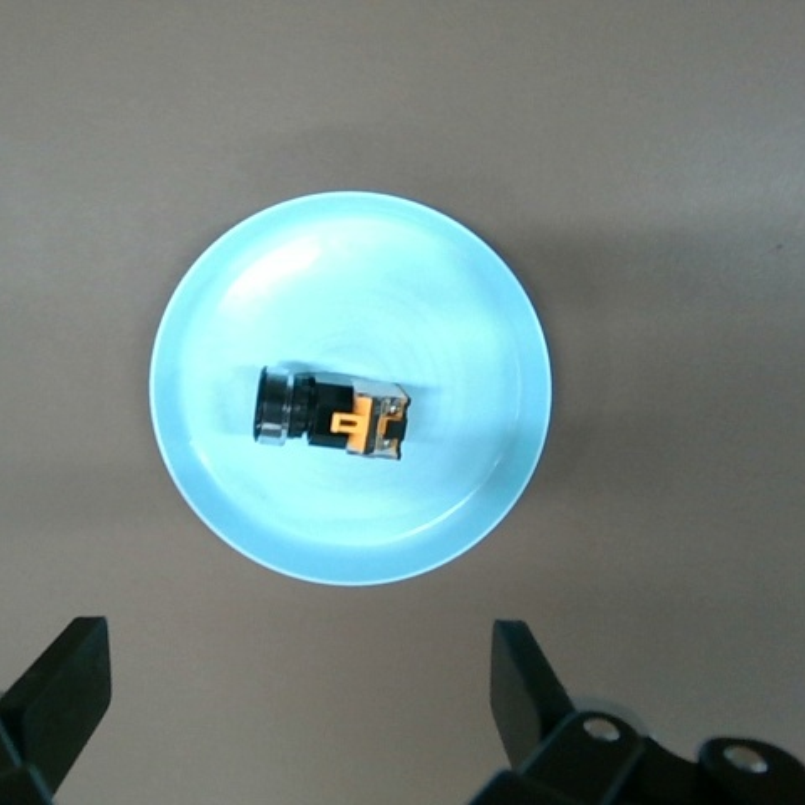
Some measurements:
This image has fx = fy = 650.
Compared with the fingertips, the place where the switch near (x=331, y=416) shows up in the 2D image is higher.
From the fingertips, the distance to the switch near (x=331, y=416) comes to 5 inches.
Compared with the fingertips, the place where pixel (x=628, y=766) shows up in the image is lower.
